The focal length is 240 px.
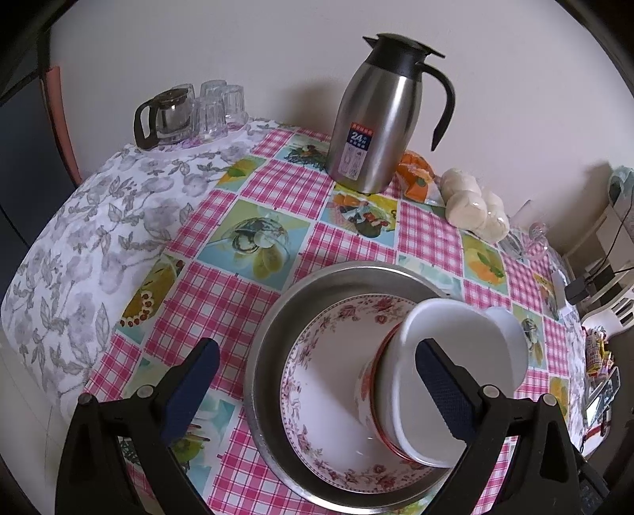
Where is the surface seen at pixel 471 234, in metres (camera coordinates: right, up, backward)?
(0.303, 0.074, -0.401)

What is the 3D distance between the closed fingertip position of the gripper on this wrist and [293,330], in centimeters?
6.3

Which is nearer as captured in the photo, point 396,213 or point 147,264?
point 147,264

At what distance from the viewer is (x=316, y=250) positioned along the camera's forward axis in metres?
0.312

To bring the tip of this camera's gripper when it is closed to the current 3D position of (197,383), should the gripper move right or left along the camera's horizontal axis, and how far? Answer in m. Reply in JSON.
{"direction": "left", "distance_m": 0.048}

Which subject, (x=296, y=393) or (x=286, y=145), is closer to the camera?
(x=296, y=393)

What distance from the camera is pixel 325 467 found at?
0.141 m

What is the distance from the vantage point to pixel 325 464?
144 mm

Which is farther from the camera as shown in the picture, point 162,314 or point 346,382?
point 162,314

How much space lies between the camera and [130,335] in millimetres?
206

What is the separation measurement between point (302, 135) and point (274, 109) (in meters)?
0.120

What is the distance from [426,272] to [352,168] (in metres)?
0.199

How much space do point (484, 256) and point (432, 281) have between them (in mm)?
163

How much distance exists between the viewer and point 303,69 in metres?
0.400

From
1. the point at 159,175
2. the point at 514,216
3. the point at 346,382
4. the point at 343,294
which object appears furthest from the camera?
the point at 514,216

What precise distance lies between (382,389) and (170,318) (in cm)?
22.2

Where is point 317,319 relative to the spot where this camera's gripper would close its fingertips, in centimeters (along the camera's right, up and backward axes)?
(0.1, -0.4, -6.5)

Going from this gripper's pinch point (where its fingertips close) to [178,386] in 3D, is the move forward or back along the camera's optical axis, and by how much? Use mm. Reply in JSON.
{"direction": "back", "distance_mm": 60}

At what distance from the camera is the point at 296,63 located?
1.274 ft

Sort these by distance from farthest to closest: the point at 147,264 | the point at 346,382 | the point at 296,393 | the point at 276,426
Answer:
the point at 147,264, the point at 346,382, the point at 296,393, the point at 276,426

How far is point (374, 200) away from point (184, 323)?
1.112 feet

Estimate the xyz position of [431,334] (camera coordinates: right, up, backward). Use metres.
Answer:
(0.082, -0.044, -0.156)

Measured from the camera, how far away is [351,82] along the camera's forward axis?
279 millimetres

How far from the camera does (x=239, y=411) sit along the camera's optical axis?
0.194 metres

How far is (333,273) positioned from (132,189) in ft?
1.236

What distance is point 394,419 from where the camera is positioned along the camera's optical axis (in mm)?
103

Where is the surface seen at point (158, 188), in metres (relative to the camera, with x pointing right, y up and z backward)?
(-0.262, 0.139, -0.326)
